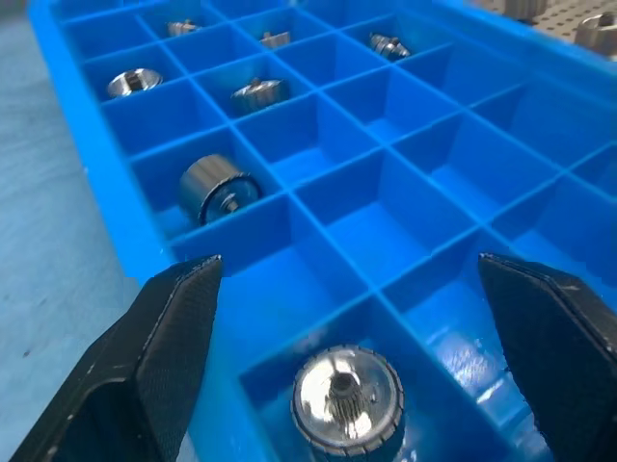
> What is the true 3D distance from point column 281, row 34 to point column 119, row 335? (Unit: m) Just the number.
0.257
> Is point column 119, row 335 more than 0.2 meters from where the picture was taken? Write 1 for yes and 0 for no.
0
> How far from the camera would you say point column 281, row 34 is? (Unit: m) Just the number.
0.264
